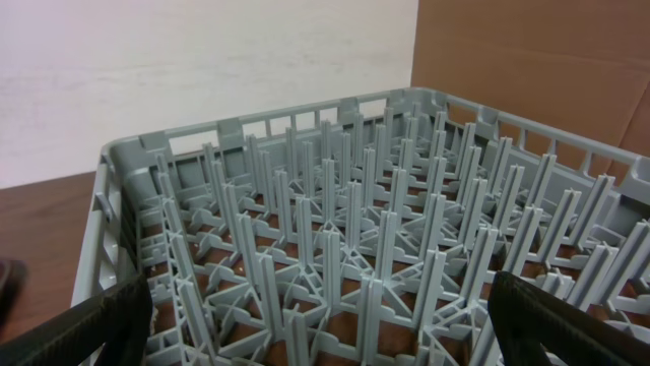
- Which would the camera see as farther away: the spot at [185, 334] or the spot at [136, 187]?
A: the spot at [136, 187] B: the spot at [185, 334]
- A
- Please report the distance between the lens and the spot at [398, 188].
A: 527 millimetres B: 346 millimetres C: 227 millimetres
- B
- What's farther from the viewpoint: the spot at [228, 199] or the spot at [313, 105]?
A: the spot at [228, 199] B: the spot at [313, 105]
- B
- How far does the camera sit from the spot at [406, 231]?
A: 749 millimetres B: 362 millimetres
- B
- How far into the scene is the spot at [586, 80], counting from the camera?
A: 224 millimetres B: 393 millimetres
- B
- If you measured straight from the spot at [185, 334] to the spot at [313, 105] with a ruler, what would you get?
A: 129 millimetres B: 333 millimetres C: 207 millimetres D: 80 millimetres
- B
